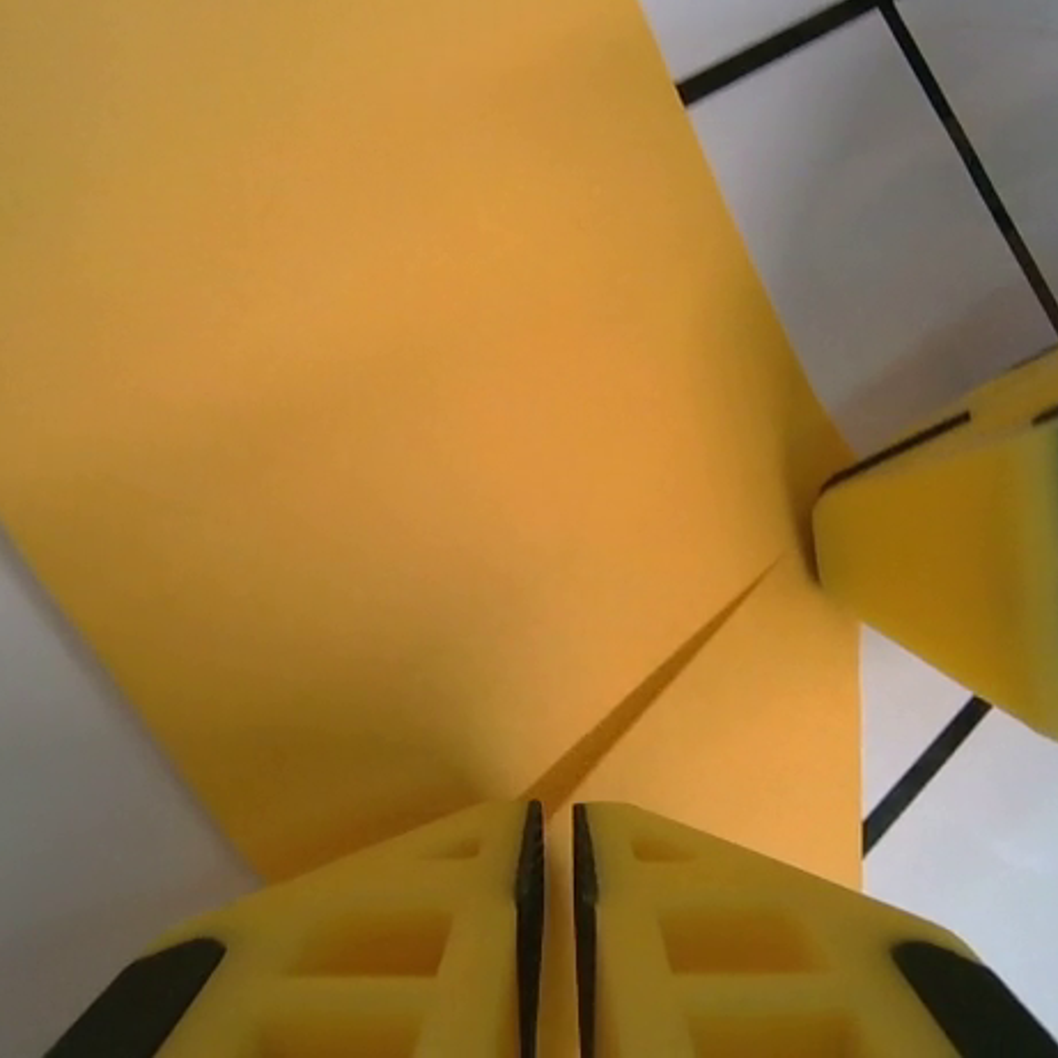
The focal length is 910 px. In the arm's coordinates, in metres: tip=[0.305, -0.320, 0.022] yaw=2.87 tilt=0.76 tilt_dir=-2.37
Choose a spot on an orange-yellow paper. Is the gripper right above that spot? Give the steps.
Orange-yellow paper: pixel (317, 299)
Where the gripper would land: (512, 824)
Error right in the image ≈ -0.026 m
Error up in the image ≈ 0.058 m
Image right, in the arm's axes = (cos(yaw), sin(yaw)) = (cos(2.87), sin(2.87)) = (-0.963, 0.268)
Image up, in the arm's axes = (-sin(yaw), cos(yaw)) = (-0.268, -0.963)
Move = error right × image right + error up × image up = -0.026 × (-0.963, 0.268) + 0.058 × (-0.268, -0.963) = (0.009, -0.063) m
Target = tip + move = (0.305, -0.320) + (0.009, -0.063) = (0.314, -0.383) m
Distance to move = √(0.009² + (-0.063)²) = 0.064 m
Lined up (within 0.02 m)? 0.064 ≥ 0.02, so no
